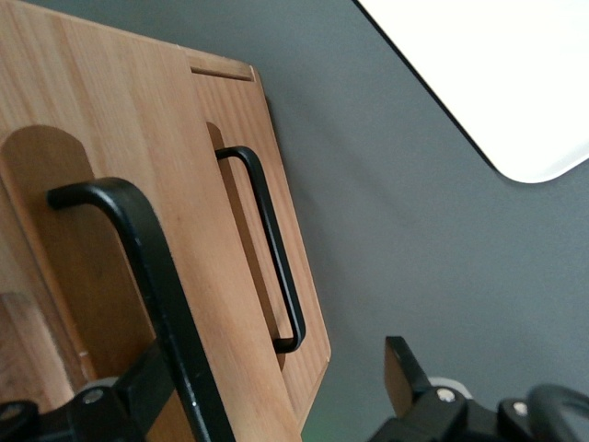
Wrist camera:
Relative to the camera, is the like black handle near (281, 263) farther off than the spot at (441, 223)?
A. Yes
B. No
B
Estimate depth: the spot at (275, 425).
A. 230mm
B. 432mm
A
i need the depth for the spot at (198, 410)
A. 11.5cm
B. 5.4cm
A
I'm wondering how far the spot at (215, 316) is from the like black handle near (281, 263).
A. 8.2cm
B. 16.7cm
A
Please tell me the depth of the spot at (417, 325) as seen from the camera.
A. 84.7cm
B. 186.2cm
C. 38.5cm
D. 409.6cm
C
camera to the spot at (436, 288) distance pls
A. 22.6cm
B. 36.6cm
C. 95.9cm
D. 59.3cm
B
